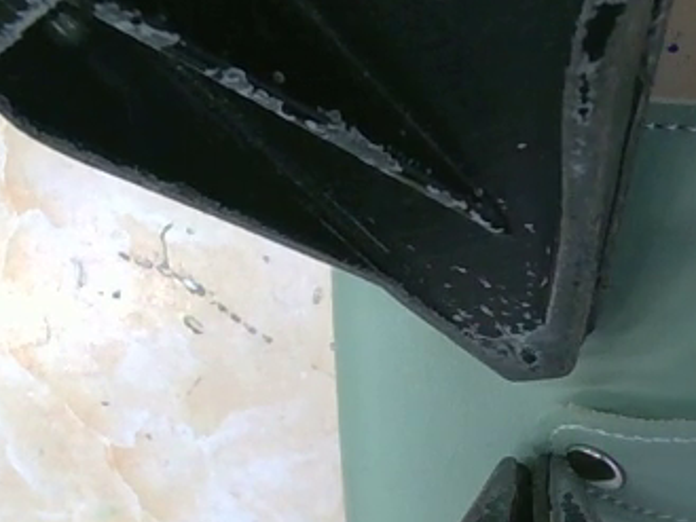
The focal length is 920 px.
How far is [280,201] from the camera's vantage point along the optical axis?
0.365 feet

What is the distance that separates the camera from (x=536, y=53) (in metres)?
0.079

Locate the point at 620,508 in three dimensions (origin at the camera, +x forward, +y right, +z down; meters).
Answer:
(0.135, 0.042, 0.038)

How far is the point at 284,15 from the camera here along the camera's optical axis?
0.288 ft

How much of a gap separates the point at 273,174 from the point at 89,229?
8.3 centimetres

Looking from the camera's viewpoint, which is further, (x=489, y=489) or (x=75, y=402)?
(x=75, y=402)

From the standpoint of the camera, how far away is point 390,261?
0.383 ft

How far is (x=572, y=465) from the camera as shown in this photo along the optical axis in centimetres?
13.2

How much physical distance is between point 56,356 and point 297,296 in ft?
0.186

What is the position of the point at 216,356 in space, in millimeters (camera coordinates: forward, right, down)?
(182, -24, 18)

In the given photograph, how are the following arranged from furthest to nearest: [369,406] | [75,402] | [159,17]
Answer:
[75,402] > [369,406] > [159,17]

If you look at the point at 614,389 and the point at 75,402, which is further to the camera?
the point at 75,402

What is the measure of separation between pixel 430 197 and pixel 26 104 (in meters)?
0.039

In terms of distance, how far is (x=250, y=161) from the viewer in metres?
0.109

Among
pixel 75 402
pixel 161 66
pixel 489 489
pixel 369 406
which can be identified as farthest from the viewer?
pixel 75 402

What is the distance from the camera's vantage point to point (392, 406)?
15.5 centimetres

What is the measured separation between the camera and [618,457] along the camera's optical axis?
13.0 cm

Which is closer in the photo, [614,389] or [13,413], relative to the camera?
[614,389]

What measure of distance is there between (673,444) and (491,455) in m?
0.033

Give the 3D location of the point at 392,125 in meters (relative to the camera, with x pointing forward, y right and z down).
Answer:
(0.094, 0.005, -0.013)

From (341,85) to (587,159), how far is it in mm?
24

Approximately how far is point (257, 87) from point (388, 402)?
0.080m

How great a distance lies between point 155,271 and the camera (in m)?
0.181
